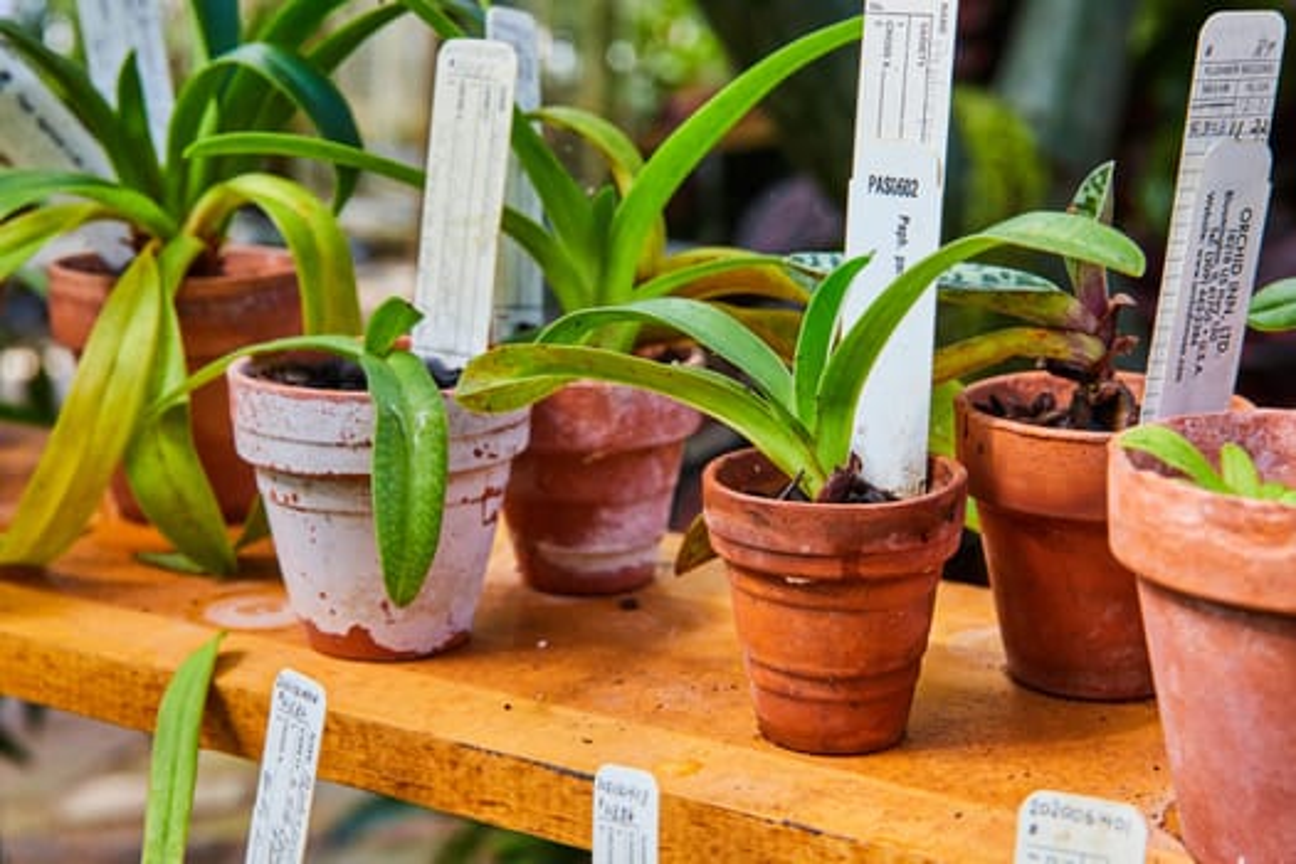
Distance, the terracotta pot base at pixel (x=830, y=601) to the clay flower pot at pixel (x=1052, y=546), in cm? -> 8.6 centimeters
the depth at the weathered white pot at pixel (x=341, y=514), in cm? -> 87.7 centimeters
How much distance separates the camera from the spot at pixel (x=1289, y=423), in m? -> 0.765 meters
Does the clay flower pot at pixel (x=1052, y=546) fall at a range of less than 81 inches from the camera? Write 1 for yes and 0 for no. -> 1
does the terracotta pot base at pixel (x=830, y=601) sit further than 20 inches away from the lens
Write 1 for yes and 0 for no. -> 1
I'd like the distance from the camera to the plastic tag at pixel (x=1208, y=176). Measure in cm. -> 77.2 centimeters
